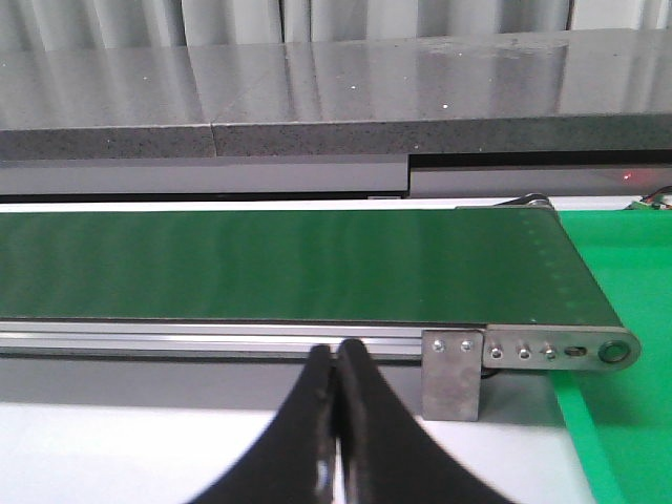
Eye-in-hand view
distance from camera to the green tray at pixel (616, 412) = 32 cm
the metal bracket span across = 3 cm
lens-to-metal bracket distance = 30 cm
